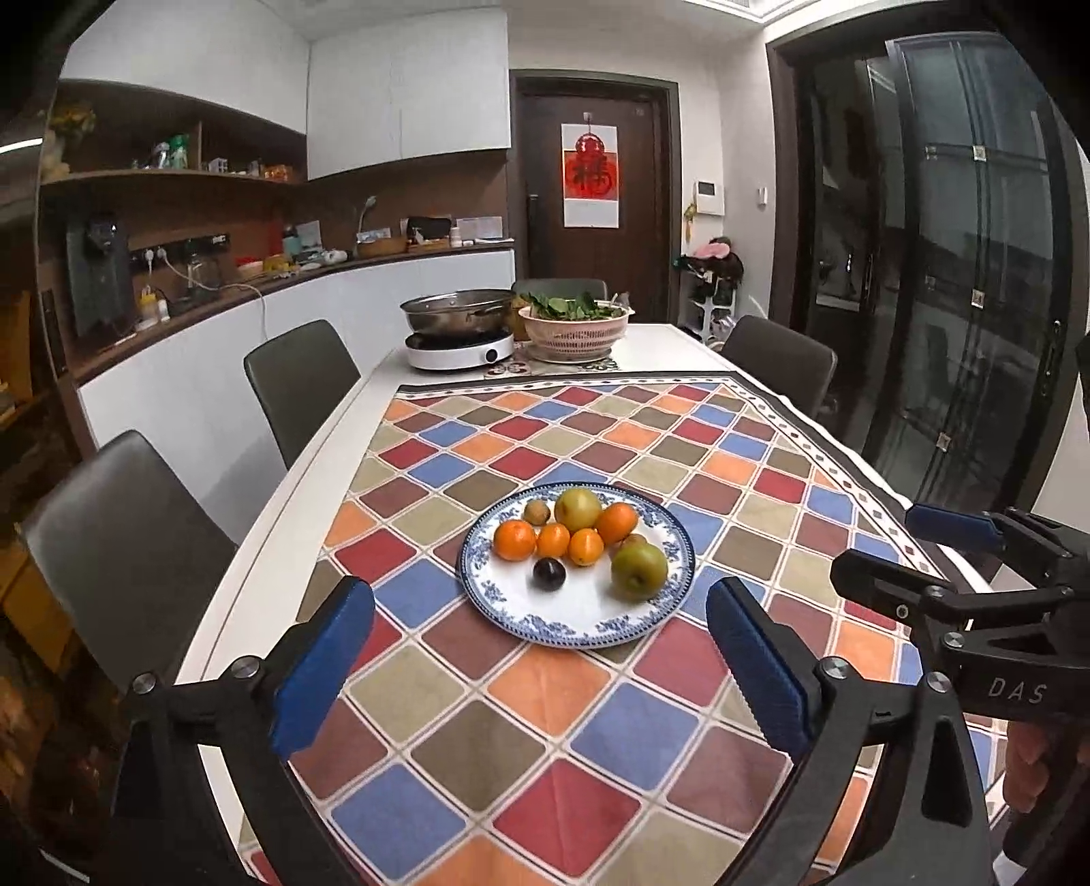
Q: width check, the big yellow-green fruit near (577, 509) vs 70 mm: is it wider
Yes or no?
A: No.
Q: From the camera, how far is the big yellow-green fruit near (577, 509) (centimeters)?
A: Around 39.3 cm.
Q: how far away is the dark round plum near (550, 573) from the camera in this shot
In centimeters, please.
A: Around 34.9 cm.
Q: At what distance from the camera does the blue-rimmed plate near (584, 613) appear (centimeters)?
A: Around 33.1 cm.
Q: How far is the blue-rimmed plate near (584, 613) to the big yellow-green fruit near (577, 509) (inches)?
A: Around 4.0 in.
